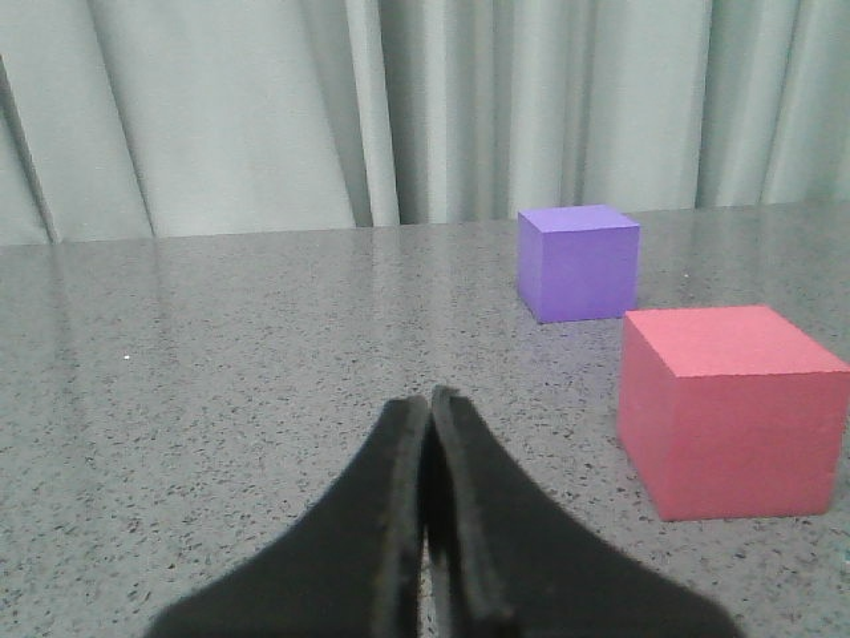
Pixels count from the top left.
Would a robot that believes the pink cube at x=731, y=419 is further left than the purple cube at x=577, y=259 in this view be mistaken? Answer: yes
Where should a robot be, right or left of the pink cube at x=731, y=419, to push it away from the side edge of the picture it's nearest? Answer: right
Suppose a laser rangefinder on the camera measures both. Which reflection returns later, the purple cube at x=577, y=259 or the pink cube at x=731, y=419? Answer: the purple cube
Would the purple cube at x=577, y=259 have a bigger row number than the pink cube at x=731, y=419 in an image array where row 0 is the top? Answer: no
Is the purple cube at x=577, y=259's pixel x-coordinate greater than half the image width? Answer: yes
